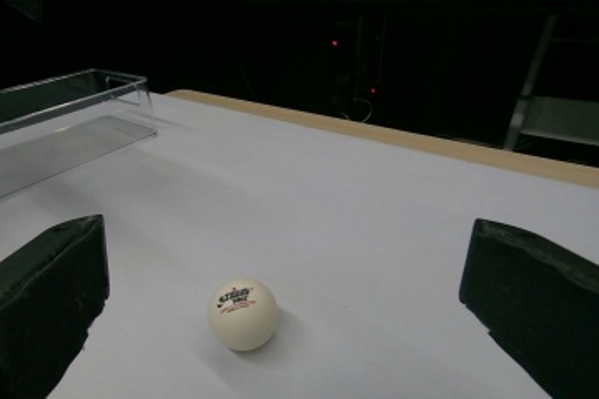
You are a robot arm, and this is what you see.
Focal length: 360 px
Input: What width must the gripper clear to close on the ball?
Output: Roughly 1.5 inches
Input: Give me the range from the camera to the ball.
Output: Roughly 7.4 inches
